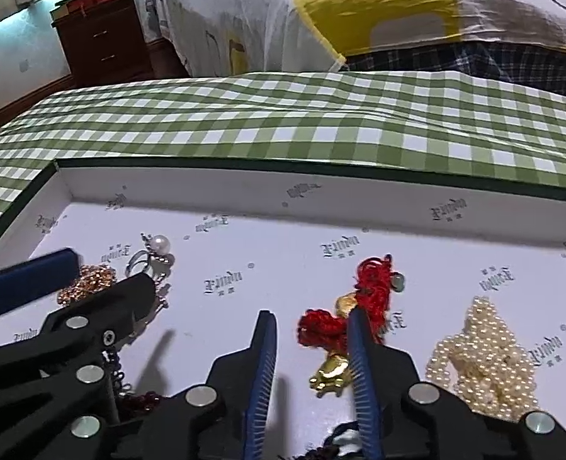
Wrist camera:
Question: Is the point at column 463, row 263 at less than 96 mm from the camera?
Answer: no

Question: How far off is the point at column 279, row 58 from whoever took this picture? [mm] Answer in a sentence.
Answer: The distance from the camera to the point at column 279, row 58 is 414 mm.

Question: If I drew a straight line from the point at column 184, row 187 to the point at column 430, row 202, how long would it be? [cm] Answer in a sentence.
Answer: The Euclidean distance from the point at column 184, row 187 to the point at column 430, row 202 measures 13.3 cm.

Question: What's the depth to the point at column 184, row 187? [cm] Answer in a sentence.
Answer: The camera is separated from the point at column 184, row 187 by 21.4 cm.

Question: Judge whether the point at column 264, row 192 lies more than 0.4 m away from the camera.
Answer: no

